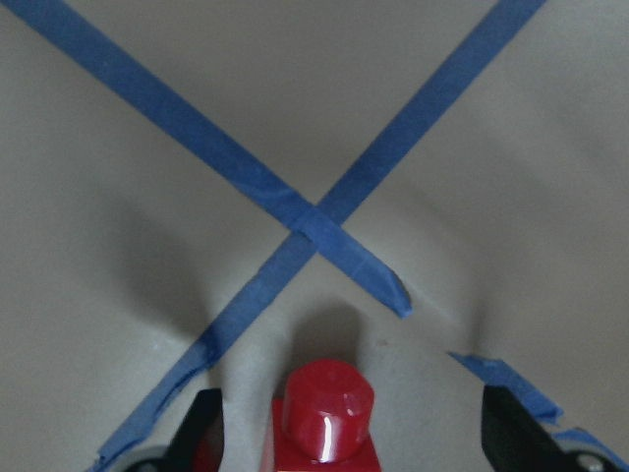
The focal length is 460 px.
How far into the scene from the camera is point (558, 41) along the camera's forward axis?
0.422ft

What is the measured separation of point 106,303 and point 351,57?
0.101 meters

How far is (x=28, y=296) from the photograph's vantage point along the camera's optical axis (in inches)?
5.30

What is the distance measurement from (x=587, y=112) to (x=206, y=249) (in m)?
0.121

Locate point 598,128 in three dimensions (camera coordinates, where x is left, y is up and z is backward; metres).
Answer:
(-0.085, 0.033, -0.138)

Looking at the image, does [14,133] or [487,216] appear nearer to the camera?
[14,133]

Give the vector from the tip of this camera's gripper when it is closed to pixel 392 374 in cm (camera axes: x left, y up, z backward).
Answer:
(-1.4, 1.0, 0.3)

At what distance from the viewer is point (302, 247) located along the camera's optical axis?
13.9 centimetres

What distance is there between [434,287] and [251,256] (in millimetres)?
60

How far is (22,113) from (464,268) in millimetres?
135

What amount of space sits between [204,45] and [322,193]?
51mm

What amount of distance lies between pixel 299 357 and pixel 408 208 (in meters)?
0.060

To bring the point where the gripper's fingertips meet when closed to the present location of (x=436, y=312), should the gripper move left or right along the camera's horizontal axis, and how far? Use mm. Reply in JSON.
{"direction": "right", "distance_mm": 28}

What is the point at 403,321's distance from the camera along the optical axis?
0.151 m

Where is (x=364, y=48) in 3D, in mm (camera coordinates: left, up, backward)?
(-13, 51, -124)

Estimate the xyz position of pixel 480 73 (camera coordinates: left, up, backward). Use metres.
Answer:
(-0.046, 0.046, -0.129)

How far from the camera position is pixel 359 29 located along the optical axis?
4.80 inches

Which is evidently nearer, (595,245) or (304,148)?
(304,148)

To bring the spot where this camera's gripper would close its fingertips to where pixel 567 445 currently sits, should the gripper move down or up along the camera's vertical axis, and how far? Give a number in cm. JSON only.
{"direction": "down", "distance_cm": 2.4}

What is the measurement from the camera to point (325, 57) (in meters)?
0.123

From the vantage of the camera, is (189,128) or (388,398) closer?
(189,128)

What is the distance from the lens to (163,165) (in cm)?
12.7

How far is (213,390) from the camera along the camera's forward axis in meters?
0.145

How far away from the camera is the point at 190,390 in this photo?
0.493 ft

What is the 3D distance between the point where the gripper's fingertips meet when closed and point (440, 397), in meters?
0.033
